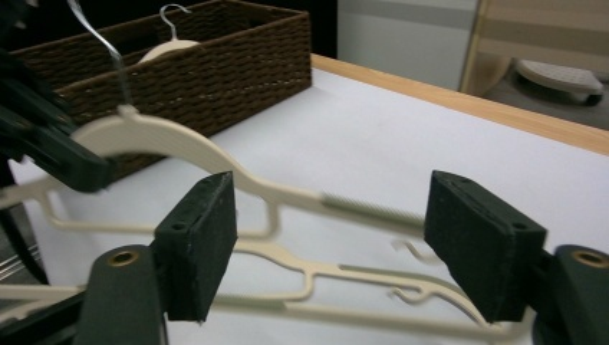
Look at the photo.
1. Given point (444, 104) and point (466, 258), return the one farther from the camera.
The farther one is point (444, 104).
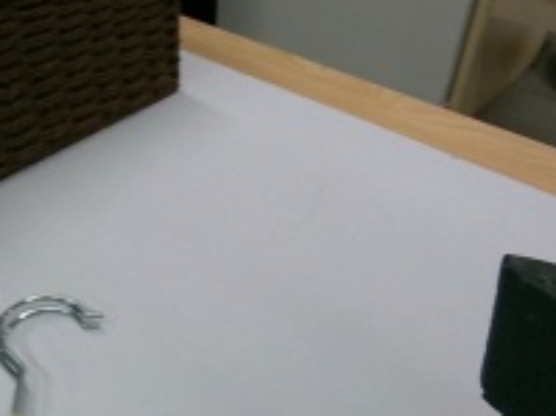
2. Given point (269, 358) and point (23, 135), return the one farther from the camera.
The farther one is point (23, 135).
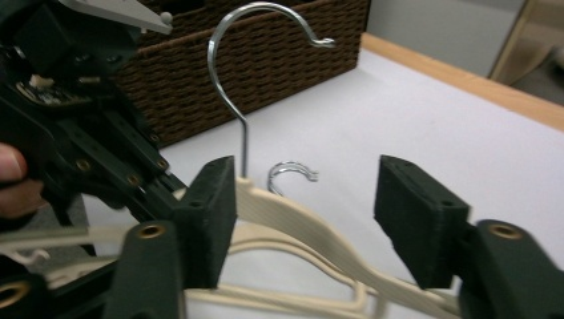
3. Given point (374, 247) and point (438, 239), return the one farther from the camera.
The farther one is point (374, 247).
